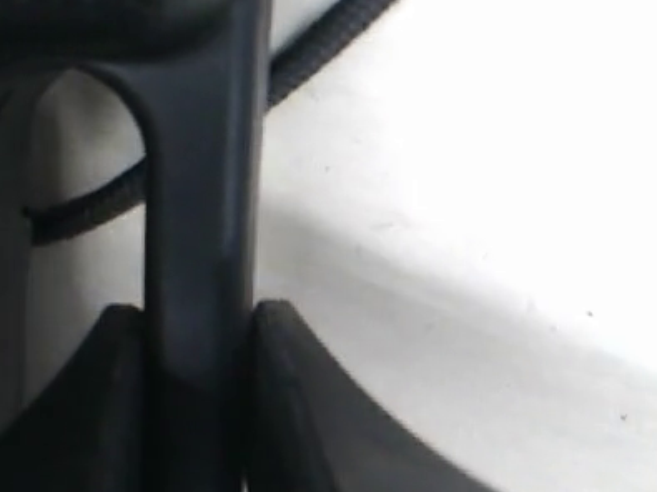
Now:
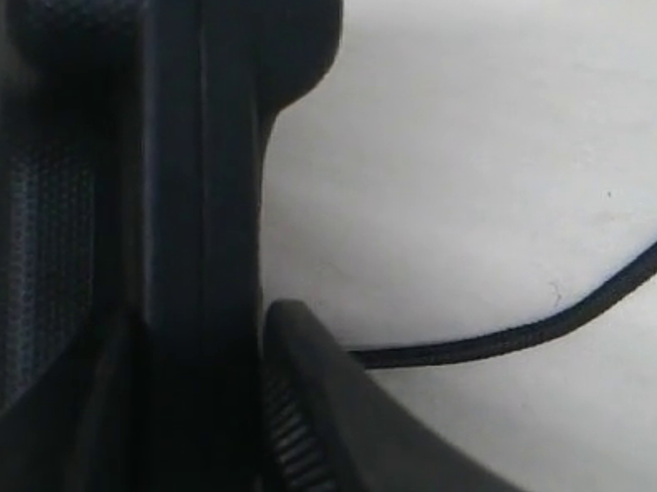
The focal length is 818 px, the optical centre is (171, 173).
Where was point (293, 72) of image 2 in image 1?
moved
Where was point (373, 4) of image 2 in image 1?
out of view
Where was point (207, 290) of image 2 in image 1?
moved
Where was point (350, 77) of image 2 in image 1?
out of view
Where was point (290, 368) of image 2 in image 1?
on the gripper
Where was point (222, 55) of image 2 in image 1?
moved
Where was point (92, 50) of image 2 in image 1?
moved
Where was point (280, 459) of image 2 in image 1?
on the gripper
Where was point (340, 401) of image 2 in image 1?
on the gripper
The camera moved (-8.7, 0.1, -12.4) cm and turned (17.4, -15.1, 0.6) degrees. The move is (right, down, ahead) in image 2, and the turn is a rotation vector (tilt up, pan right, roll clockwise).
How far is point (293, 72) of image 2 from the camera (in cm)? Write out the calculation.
In image 1: it moved, so can't triangulate
Depth by eye ≈ 11.9 cm
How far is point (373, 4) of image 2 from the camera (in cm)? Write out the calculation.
In image 1: out of view, so can't triangulate
Depth by eye ≈ 31.0 cm
